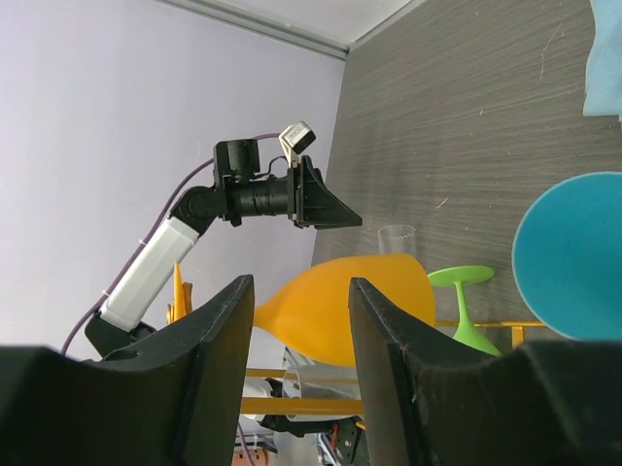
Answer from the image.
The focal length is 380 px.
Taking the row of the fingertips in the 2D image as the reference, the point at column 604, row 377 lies below it.
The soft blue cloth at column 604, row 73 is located 334 millimeters from the end effector's fingertips.
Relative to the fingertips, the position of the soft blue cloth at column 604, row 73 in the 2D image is higher.
